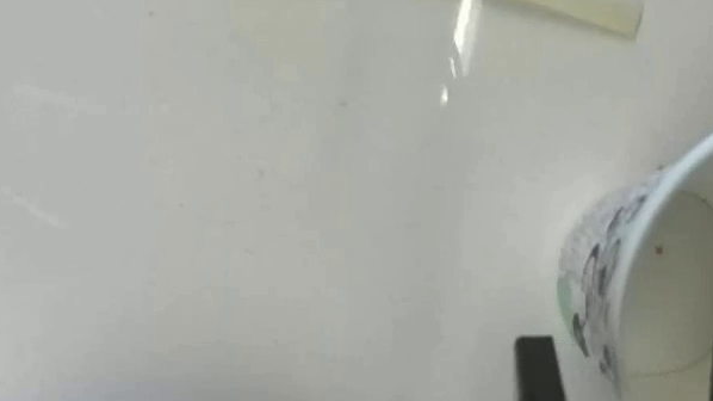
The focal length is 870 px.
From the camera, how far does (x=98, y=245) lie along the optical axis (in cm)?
27.3

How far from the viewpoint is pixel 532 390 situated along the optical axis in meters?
0.14

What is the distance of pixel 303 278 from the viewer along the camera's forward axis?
0.27 m

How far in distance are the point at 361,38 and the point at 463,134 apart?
1.64 inches

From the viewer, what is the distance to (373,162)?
10.74 inches

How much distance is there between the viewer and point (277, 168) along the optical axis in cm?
27.3

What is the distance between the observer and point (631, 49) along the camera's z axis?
27.2 centimetres

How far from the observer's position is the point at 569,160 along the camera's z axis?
273 millimetres

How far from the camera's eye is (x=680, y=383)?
0.854 feet

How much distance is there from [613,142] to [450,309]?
7.4cm

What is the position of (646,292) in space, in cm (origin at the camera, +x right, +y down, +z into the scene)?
(9.3, 2.9, 27.0)

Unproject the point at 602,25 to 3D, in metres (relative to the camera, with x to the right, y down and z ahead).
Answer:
(0.077, -0.055, 0.272)

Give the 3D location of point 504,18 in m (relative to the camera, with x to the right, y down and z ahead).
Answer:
(0.046, -0.056, 0.272)

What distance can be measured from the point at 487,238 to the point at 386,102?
0.05 metres

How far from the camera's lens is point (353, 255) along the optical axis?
273 millimetres

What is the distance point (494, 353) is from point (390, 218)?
0.05m

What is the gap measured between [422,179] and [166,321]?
0.291ft

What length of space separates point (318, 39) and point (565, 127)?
0.08 meters
